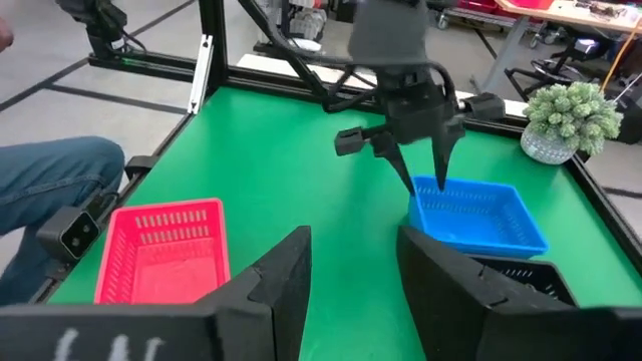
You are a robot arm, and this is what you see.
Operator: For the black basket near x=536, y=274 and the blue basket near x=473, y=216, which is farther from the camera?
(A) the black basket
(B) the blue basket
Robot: B
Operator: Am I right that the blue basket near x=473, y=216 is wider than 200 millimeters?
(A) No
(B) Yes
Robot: A
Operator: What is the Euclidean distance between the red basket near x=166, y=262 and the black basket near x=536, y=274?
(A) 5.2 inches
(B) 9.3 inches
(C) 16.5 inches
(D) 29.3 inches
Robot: C
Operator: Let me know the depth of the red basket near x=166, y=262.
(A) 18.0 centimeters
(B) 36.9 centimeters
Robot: B
